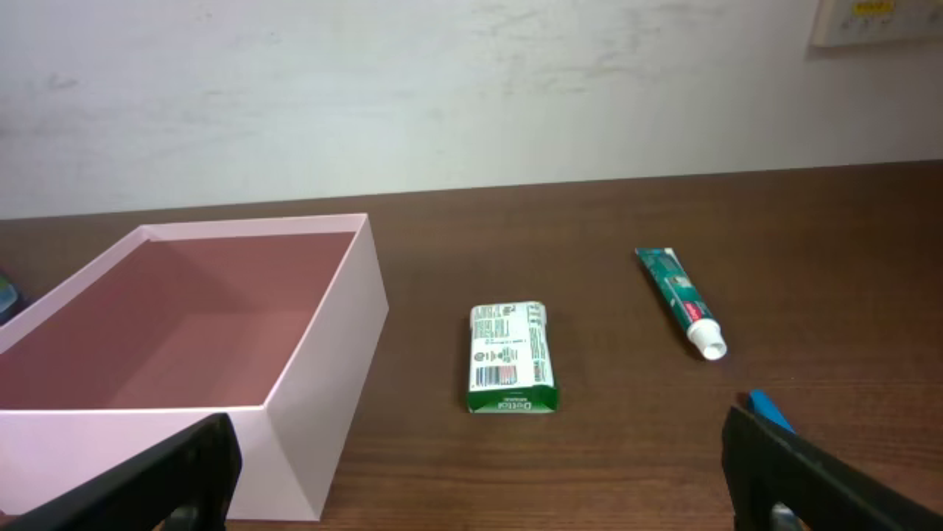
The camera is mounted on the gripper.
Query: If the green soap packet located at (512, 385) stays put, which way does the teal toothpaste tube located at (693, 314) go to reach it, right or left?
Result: left
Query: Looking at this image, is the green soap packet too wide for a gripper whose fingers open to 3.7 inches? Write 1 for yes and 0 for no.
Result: 0
